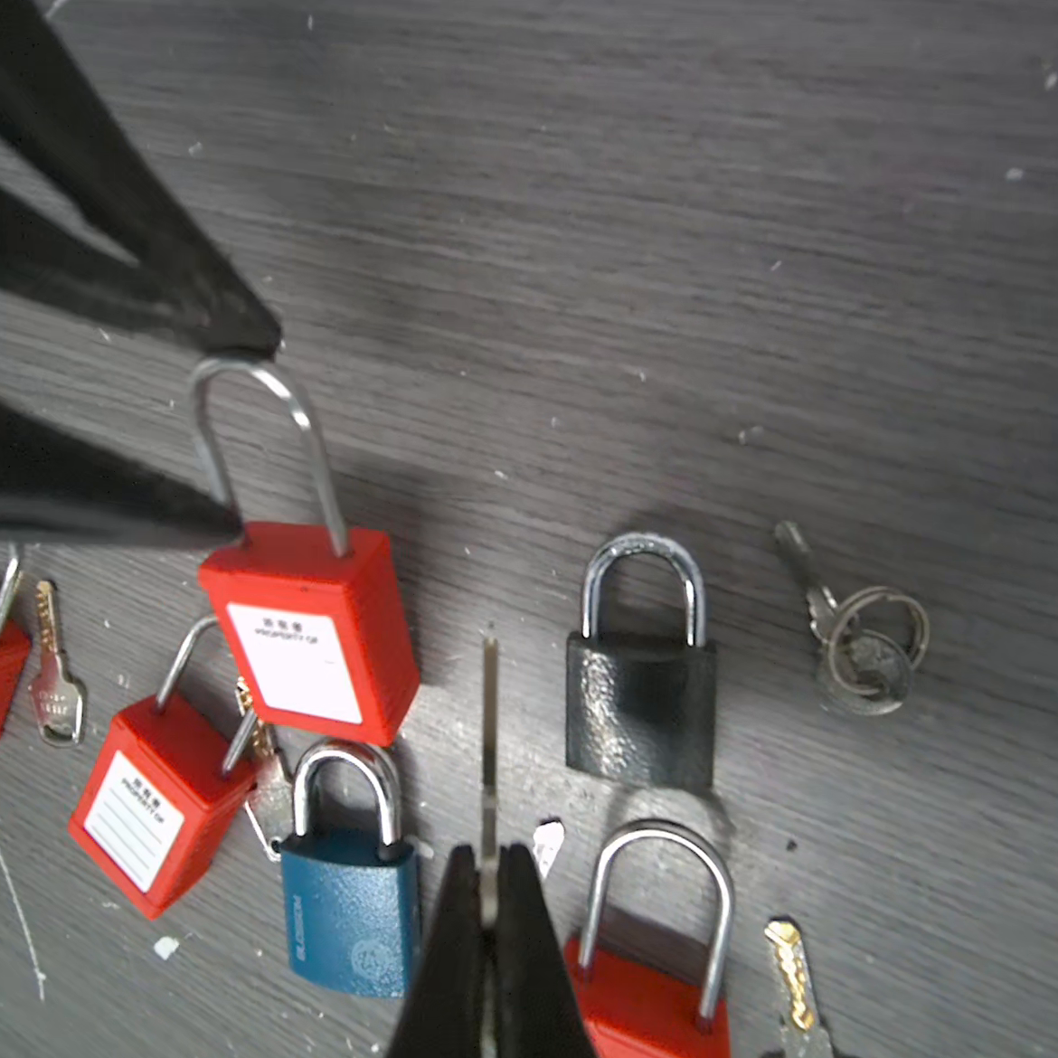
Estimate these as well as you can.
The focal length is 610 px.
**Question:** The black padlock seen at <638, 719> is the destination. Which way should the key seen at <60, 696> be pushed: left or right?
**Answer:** right

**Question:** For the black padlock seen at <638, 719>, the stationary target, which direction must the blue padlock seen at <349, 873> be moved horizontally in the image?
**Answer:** right

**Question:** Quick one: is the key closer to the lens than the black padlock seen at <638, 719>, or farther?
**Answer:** farther

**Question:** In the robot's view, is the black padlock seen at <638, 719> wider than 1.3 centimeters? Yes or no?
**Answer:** Yes.

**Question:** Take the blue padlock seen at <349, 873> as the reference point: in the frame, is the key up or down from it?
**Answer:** up

